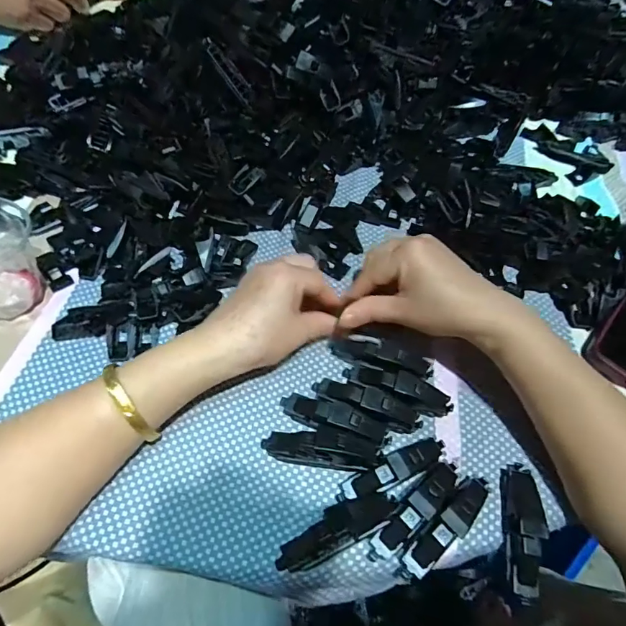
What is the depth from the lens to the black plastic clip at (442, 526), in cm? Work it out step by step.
Opposite edges: (486, 482), (407, 574)
True span across the line of sight ≈ 7.7 cm
Span in pixels = √((486 − 407)² + (574 − 482)²) = 121 px
Focal length ≈ 440 px
Depth = focal length × true span / span in pixels = 440 × 7.7 / 121 = 28.0 cm
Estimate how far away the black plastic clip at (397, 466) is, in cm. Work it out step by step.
Opposite edges: (337, 498), (443, 444)
True span across the line of sight ≈ 7.9 cm
Span in pixels = √((443 − 337)² + (498 − 444)²) = 119 px
Depth = focal length × true span / span in pixels = 440 × 7.9 / 119 = 29.2 cm
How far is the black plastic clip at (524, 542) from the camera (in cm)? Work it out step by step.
Opposite edges: (519, 463), (529, 605)
True span across the line of sight ≈ 9.1 cm
Span in pixels = √((529 − 519)² + (605 − 463)²) = 142 px
Depth = focal length × true span / span in pixels = 440 × 9.1 / 142 = 28.2 cm
